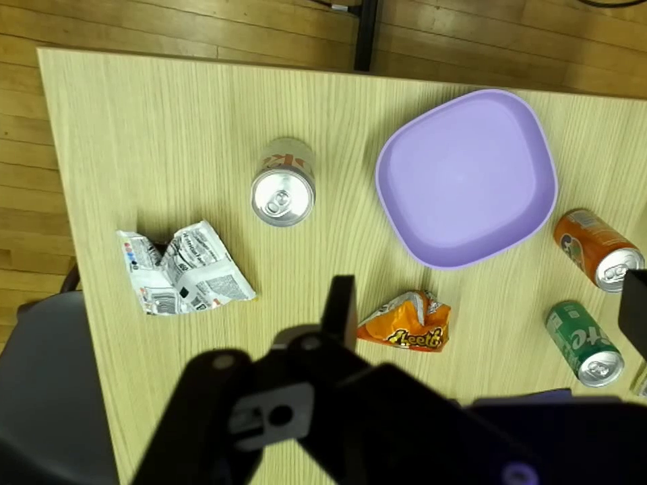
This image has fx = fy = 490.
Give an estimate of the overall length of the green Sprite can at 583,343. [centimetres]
11.2 centimetres.
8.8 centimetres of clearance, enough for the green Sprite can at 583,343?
Yes.
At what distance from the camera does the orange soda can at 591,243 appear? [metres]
0.516 metres.
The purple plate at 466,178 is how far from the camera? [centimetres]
54.6 centimetres.
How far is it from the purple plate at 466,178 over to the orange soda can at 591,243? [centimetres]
14.8 centimetres.
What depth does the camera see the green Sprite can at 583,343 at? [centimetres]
56.9 centimetres.
